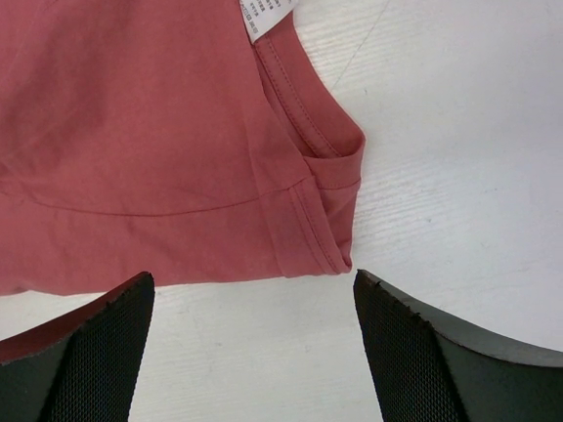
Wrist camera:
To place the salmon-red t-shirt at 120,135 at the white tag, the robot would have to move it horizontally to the right in the image.
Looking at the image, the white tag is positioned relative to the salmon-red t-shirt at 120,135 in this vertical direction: up.
